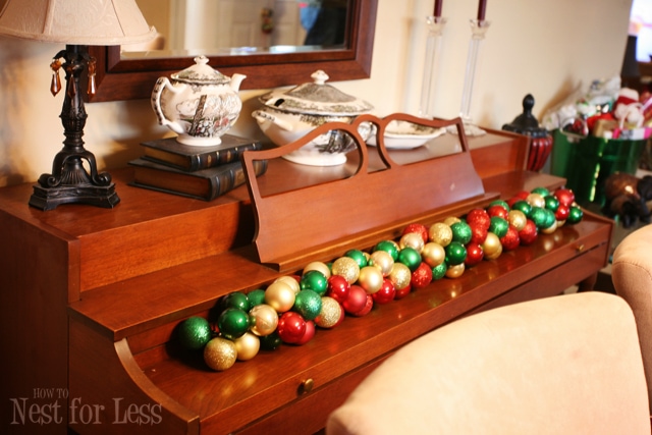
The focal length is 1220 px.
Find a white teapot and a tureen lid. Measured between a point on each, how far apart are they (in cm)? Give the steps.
White teapot: pixel (198, 103), depth ≈ 250.9 cm
Tureen lid: pixel (316, 99), depth ≈ 279.7 cm
Offset across the image ≈ 24.3 cm
Depth offset = 279.7 − 250.9 = 28.8 cm
Straight-line distance = √(offset across the image² + depth offset²) = √(24.3² + 28.8²) = 37.7 cm
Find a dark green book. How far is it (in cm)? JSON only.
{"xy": [192, 179], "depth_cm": 249.3}
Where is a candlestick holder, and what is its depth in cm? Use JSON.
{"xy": [471, 74], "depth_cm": 350.1}
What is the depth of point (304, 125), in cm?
277.2
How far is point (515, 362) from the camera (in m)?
1.767
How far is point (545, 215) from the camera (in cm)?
309.0
